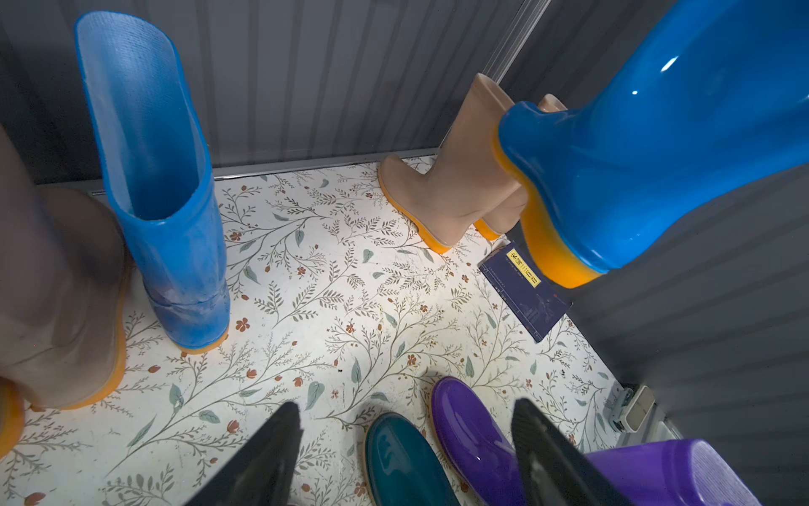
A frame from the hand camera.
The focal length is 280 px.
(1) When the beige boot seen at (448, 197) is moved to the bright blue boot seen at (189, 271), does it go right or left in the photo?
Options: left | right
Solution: left
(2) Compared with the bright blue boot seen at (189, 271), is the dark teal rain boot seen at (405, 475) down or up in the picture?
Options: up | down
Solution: down
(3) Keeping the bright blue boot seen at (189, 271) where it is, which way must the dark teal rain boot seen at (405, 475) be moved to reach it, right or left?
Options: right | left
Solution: left
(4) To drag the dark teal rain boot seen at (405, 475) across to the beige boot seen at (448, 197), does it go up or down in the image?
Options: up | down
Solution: up
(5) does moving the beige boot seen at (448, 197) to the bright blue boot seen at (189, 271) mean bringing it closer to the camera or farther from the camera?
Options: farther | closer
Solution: closer
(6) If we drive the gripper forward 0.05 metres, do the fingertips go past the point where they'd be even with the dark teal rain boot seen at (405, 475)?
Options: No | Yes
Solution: No
